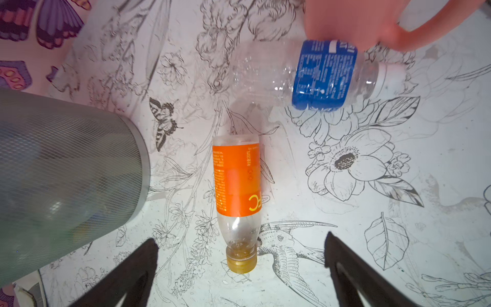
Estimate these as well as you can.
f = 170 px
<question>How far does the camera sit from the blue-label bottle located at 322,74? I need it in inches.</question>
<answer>6.3 inches</answer>
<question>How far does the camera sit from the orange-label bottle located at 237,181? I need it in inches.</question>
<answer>7.5 inches</answer>
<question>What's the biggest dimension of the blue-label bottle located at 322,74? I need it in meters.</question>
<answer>0.194 meters</answer>
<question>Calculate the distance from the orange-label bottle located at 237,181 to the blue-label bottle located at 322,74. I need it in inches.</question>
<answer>5.1 inches</answer>
